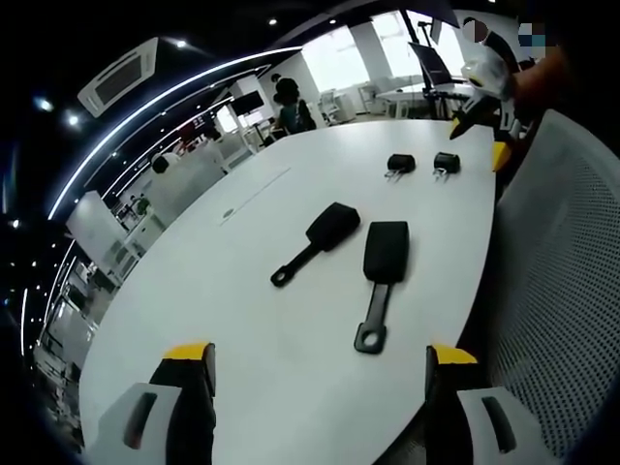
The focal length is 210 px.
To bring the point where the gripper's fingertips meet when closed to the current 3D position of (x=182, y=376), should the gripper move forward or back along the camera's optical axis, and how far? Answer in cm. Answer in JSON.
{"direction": "back", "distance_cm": 5.7}

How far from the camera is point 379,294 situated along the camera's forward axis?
8.27 inches

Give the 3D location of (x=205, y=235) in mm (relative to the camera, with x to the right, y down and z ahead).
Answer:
(-324, -35, 519)

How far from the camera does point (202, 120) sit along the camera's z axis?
2463 millimetres

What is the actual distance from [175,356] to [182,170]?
4.019 feet

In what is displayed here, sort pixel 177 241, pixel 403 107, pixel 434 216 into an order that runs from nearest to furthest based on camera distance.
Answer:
1. pixel 434 216
2. pixel 177 241
3. pixel 403 107

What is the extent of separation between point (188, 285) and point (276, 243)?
23.2cm

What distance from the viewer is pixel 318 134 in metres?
0.88

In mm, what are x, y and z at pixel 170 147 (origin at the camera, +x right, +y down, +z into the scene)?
(-4199, -2834, 4141)

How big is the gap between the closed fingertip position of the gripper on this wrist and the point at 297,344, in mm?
109

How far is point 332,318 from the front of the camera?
0.715ft

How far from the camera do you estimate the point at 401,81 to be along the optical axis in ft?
6.73

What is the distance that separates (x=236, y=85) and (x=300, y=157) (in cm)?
583.9

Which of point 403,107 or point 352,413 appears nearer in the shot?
point 352,413

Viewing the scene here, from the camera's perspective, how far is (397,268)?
206 millimetres

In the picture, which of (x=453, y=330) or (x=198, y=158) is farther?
(x=198, y=158)

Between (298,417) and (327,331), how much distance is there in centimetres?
9.9

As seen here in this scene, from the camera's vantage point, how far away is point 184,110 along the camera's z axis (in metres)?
3.95

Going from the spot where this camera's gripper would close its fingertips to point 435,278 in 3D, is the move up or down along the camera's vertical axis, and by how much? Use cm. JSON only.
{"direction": "up", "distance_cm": 2.5}

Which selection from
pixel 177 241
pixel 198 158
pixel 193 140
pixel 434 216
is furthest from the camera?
pixel 193 140

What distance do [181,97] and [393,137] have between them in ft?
19.26

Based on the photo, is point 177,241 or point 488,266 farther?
point 177,241

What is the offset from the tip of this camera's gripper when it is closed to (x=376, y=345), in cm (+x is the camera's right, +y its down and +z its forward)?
(5.0, 3.4, 6.0)

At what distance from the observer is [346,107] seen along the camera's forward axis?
11.756 ft

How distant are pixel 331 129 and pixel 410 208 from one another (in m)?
0.76

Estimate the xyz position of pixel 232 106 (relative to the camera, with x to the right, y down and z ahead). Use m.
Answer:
(-1.497, -2.420, 2.644)

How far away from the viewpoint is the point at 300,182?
50.8cm
